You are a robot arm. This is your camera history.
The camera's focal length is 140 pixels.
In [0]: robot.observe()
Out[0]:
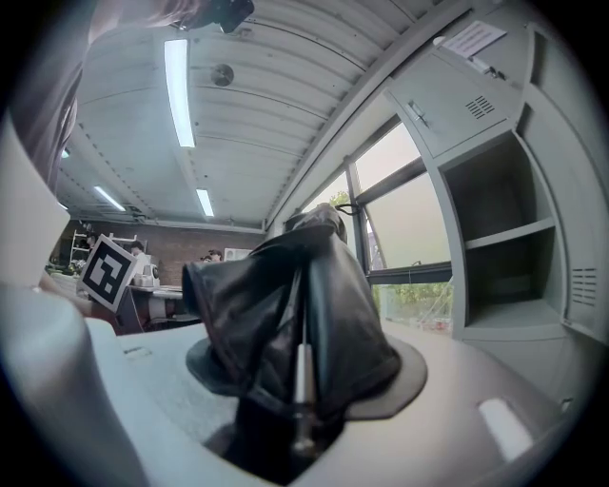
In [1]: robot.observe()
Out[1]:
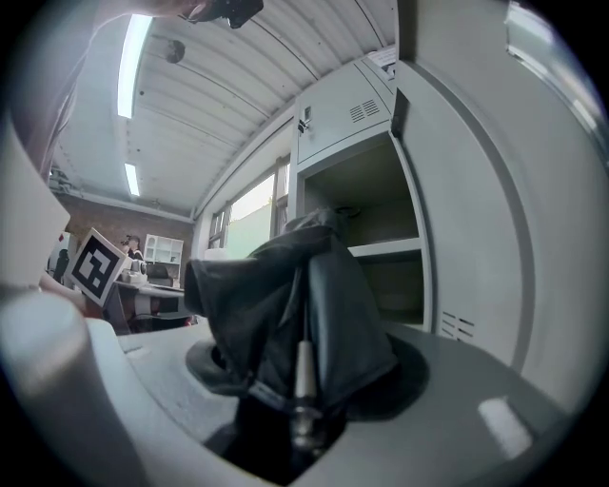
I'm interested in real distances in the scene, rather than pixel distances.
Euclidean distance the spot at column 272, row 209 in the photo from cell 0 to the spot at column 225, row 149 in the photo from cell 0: 205 cm
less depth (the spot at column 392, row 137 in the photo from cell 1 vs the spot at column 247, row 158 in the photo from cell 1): The spot at column 392, row 137 in the photo from cell 1
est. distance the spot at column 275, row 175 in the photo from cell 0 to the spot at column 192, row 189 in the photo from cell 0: 165 cm
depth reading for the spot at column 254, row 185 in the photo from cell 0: 276 cm
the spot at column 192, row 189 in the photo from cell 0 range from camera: 225 cm
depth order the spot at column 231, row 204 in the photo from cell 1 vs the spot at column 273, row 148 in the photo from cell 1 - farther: The spot at column 231, row 204 in the photo from cell 1
